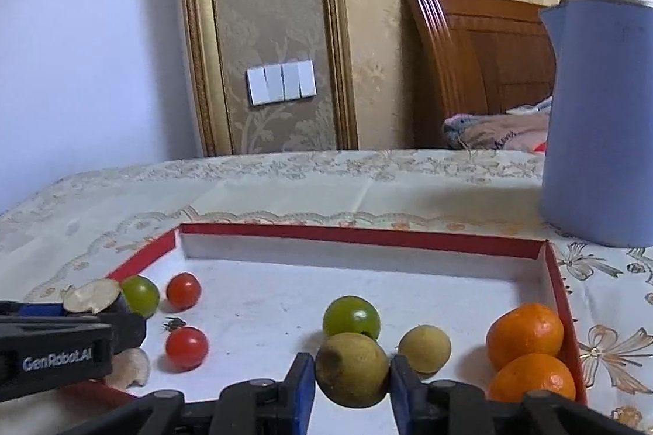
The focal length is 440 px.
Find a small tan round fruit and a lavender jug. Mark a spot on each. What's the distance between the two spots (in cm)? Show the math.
Small tan round fruit: at (352, 366), depth: about 13.3 cm
Lavender jug: at (618, 165), depth: about 32.9 cm
Difference in the image plane: about 26.3 cm
Depth difference = 32.9 - 13.3 = 19.6 cm
Total distance = sqrt(difference in the image plane^2 + depth difference^2) = sqrt(26.3^2 + 19.6^2) = 32.8 cm
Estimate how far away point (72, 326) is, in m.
0.137
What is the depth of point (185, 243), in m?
0.378
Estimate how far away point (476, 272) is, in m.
0.317
